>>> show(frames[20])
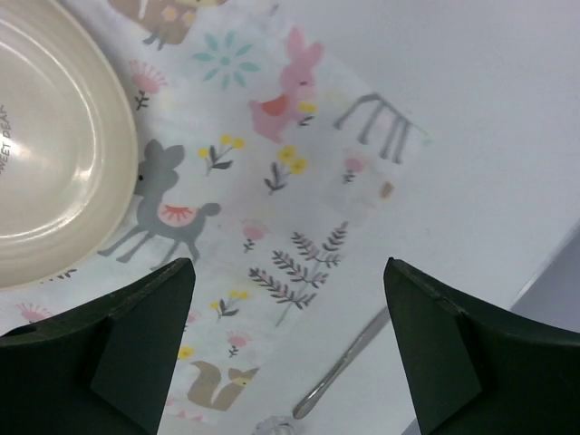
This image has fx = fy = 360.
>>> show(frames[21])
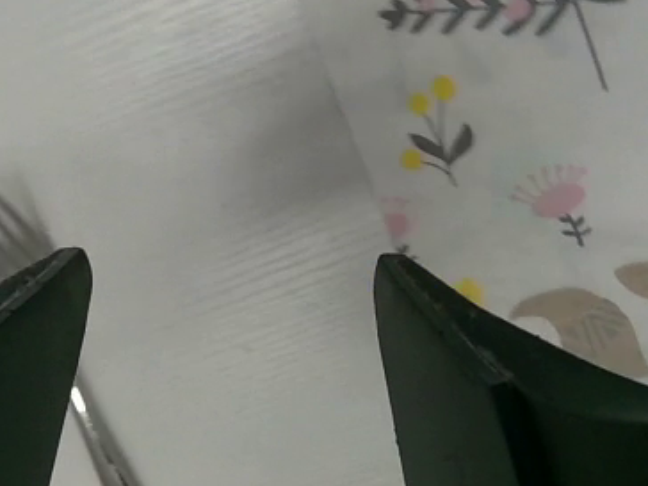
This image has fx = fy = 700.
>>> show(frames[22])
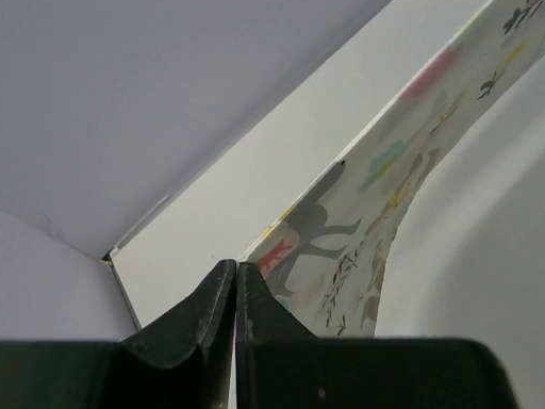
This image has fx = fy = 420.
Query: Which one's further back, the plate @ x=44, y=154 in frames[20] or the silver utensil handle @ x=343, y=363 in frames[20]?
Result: The silver utensil handle.
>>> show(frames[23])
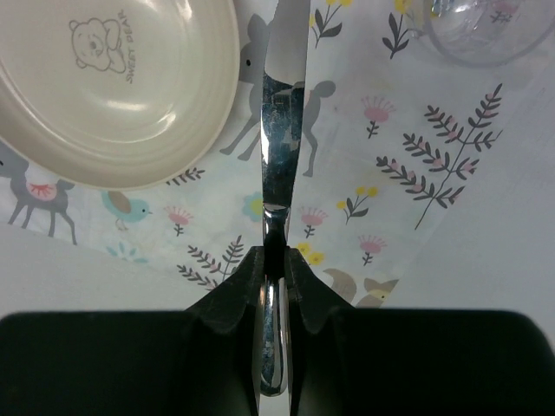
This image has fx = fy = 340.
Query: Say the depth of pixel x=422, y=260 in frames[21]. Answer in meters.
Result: 0.245 metres.
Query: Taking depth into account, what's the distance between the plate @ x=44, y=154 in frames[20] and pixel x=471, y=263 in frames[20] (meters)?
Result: 0.398 metres.
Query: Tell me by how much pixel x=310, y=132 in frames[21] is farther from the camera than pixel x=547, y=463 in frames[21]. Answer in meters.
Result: 0.164 metres.
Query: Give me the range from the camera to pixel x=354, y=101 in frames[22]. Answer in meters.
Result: 0.807 metres.
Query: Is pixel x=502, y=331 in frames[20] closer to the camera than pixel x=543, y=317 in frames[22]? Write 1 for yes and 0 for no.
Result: 1
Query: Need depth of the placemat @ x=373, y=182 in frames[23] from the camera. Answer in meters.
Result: 0.265 metres.
